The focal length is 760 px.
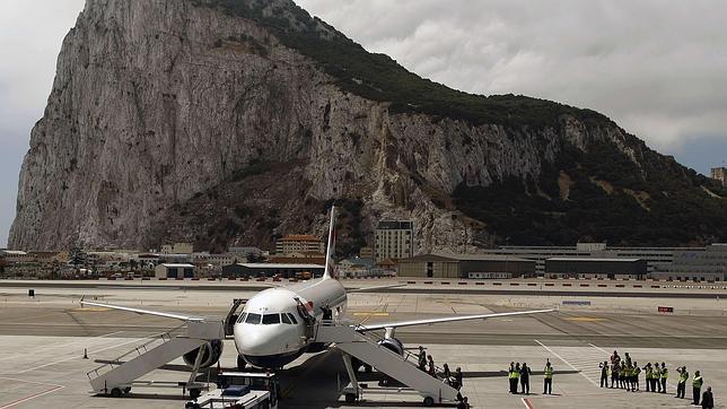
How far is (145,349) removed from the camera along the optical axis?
4884 centimetres

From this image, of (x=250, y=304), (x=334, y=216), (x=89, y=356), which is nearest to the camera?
(x=250, y=304)

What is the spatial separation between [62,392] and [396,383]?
49.5 ft

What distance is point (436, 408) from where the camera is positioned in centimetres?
3070

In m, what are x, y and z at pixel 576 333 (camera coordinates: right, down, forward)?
(16.96, 10.30, 60.31)

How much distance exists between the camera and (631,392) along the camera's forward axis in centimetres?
3522

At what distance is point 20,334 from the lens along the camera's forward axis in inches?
2179

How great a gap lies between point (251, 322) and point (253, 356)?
1452 millimetres

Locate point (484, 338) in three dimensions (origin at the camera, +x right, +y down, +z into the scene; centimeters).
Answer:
(897, 988, 5591)

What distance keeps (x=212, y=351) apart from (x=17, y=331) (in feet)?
103

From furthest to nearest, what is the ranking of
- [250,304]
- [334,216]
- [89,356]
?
[334,216]
[89,356]
[250,304]

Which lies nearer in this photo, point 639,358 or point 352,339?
point 352,339

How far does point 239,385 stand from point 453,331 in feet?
112

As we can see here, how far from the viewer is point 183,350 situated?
110 ft

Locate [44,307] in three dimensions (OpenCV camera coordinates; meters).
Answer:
(-33.69, 10.91, 79.94)

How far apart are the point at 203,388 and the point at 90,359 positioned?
579 inches

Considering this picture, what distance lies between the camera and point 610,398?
33469 mm

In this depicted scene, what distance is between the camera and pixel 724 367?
4291 cm

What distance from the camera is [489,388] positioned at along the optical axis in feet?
117

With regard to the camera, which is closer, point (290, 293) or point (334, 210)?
point (290, 293)

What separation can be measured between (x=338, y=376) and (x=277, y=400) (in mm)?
6708

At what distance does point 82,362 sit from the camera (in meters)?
42.8
